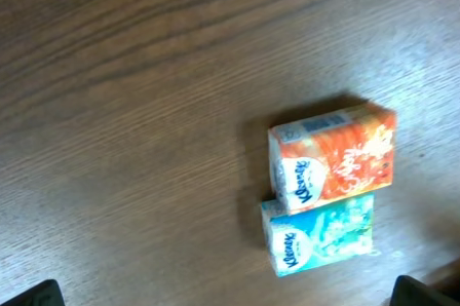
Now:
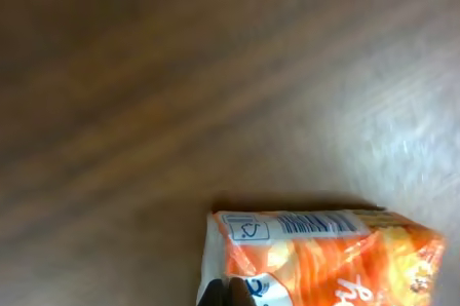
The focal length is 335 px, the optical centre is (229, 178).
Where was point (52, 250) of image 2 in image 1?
[186, 72]
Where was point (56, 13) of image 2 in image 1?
out of view
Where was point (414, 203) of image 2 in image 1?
[384, 87]
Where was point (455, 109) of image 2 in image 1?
[420, 30]
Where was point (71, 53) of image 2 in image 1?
out of view
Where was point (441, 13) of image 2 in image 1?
out of view
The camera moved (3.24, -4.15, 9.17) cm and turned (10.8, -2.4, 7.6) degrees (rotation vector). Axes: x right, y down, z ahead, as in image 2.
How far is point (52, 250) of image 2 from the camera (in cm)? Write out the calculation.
Same point in image 1: (186, 72)
Lens distortion: small
Corrected for the turn = (186, 72) rotated by (-10.8, 2.4, -7.6) degrees = (193, 144)
Parallax in x = 193 - 52 = 141 px
Pixels from centre = 193 - 229 = -36 px
Depth = (focal length * move right - pixels from centre * move ahead) / parallax = (335 * 3.24 - (-36) * 9.17) / 141 = (1085.4 - (-330.12)) / 141 = 1415.52 / 141 = 10.0 cm
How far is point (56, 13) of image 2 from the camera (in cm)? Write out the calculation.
Same point in image 1: out of view, so can't triangulate
Depth by eye: about 8.4 cm
